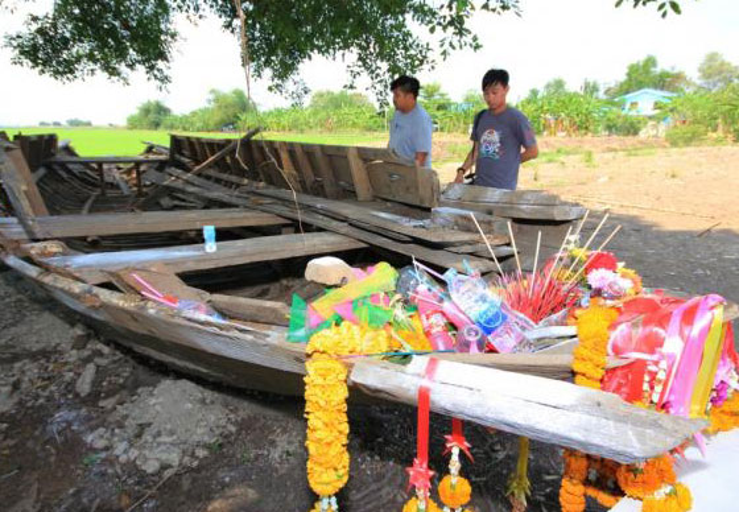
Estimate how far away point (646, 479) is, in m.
1.527
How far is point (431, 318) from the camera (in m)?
1.787
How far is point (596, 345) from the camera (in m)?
1.400
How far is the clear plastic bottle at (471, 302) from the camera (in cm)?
172.8
